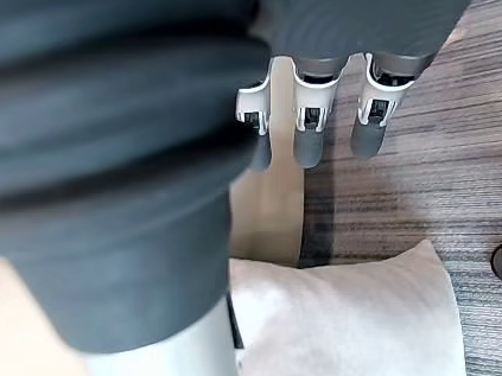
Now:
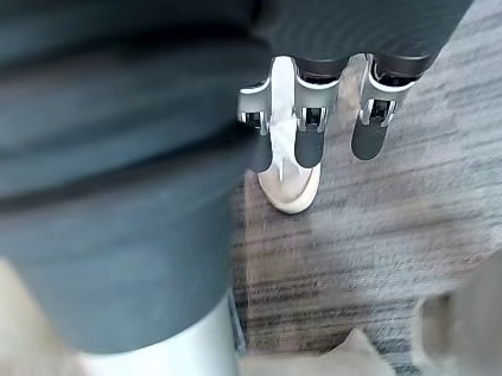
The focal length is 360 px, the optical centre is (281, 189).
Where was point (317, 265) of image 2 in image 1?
[399, 183]
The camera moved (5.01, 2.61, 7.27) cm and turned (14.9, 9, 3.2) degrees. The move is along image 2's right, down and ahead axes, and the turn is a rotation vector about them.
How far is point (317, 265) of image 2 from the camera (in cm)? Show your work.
In image 1: (399, 183)
Lens distortion: small
With the camera's turn undone = (399, 183) rotated by (-14.9, -9, -3.2) degrees = (343, 272)
Parallax in x = 343 - 317 = 26 px
Pixels from centre = 343 - 281 = 62 px
Depth = (focal length × move right - pixels from centre × move ahead) / parallax = (360 × 5.01 - 62 × 7.27) / 26 = (1803.6 - 450.74) / 26 = 1352.86 / 26 = 52.0 cm
